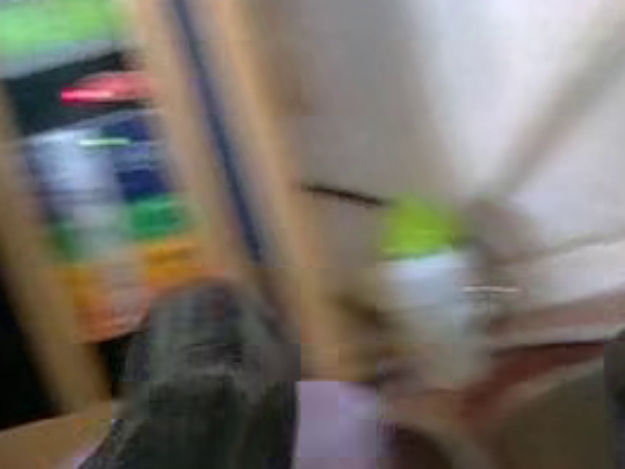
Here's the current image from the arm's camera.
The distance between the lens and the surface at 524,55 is 24.0 inches.
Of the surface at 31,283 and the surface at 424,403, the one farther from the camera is the surface at 424,403.
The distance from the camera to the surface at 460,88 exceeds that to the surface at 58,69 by 6.5 inches.
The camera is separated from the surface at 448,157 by 24.5 inches.
